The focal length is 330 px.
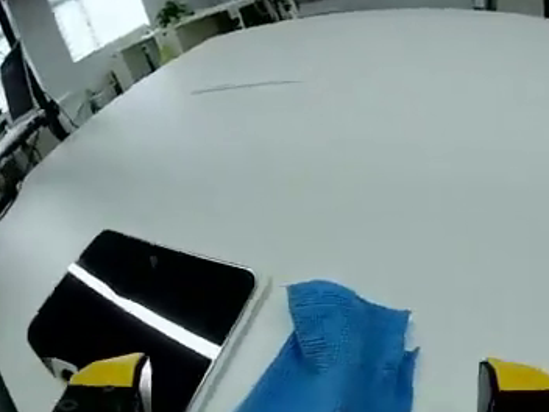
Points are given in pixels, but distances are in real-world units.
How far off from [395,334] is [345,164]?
7.17 inches

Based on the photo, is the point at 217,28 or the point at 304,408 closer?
the point at 304,408

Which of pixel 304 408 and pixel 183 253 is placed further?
pixel 183 253

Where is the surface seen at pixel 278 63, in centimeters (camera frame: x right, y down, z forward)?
(0.5, -29.1, 62.3)

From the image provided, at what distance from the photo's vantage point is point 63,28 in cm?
352.8

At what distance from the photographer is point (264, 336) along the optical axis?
194mm

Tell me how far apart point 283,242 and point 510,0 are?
8.644 ft

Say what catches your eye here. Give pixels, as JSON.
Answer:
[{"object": "mirror", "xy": [148, 306]}]

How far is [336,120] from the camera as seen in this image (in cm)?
37.7

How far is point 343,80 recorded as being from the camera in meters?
0.467

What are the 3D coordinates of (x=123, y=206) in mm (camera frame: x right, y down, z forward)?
(-186, 0, 375)

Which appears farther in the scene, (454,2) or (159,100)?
(454,2)

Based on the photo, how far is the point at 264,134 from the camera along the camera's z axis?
39.9 cm

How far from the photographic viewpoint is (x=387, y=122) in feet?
1.130

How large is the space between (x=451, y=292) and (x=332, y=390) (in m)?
0.098

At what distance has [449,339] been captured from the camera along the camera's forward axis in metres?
0.156

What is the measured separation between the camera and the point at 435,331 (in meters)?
0.163

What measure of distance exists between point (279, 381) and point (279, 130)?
30.5 cm
